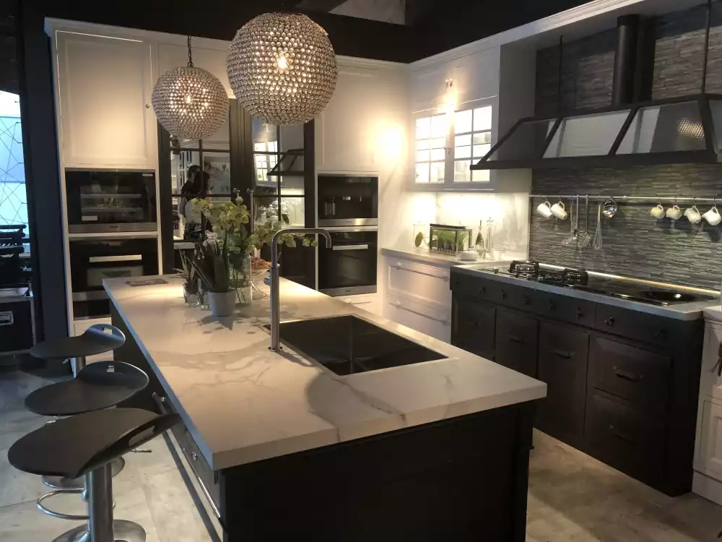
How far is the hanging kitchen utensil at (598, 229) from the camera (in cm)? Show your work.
Edge pixels: (598, 203), (598, 249)
Physical span: about 30.5 cm
Span in pixels = 249 - 203 = 46 px
Focal length: about 590 px
Depth = focal length * physical span / span in pixels = 590 * 30.5 / 46 = 391.2 cm
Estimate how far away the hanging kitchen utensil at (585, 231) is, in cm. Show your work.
Edge pixels: (587, 195), (582, 247)
Physical span: about 35.9 cm
Span in pixels = sqrt((587 - 582)^2 + (247 - 195)^2) = 52 px
Depth = focal length * physical span / span in pixels = 590 * 35.9 / 52 = 407.3 cm
